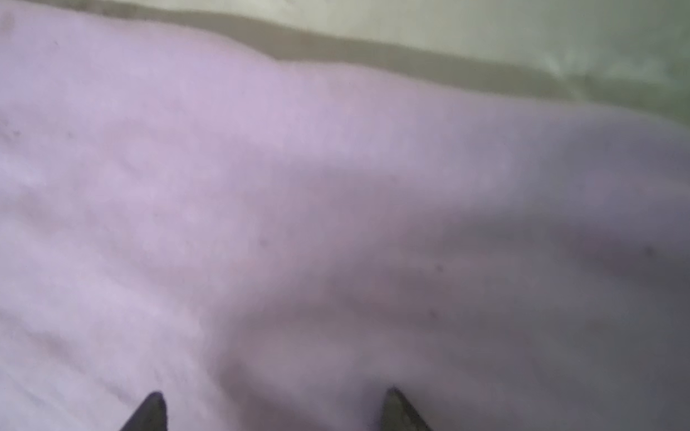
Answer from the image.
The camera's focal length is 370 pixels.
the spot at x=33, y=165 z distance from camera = 12.3 centimetres
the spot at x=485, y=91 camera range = 10.5 centimetres
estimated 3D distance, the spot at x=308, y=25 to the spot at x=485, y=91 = 5.3 centimetres
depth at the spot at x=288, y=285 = 10.9 centimetres
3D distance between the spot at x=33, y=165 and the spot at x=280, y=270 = 10.5 centimetres
